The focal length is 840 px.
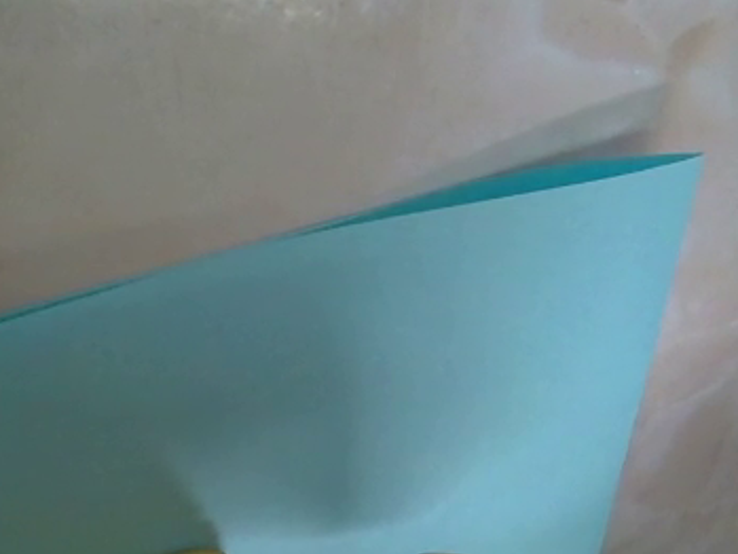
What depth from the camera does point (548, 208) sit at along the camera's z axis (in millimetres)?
96

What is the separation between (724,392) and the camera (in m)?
0.150

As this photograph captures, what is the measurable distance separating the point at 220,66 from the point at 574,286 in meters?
0.056

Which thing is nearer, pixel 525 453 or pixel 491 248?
pixel 491 248

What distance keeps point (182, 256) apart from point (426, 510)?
0.174 ft

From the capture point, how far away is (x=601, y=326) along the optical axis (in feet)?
0.369

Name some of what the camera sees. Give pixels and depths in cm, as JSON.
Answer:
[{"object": "sheet", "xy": [282, 390], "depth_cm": 8.5}]

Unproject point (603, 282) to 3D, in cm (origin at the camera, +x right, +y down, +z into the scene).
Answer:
(3.0, 0.1, 10.8)

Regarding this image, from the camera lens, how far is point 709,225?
0.124 meters

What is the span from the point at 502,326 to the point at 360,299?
2.3cm

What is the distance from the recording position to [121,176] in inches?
2.60

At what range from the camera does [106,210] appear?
66mm

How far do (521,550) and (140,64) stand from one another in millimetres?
94

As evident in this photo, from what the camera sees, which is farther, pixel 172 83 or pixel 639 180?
pixel 639 180

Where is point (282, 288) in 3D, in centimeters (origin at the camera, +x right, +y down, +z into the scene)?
(-0.8, 0.1, 7.9)

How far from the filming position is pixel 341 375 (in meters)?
0.089

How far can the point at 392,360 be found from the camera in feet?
0.303

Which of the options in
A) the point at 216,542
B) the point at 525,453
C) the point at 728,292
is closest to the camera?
the point at 216,542
